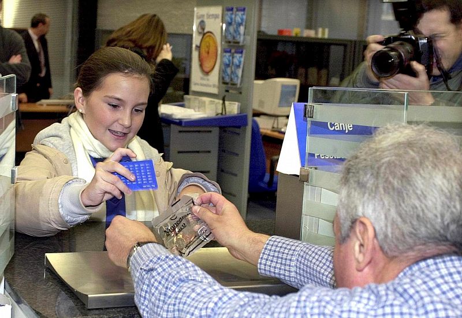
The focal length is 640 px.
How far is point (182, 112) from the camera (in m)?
4.832
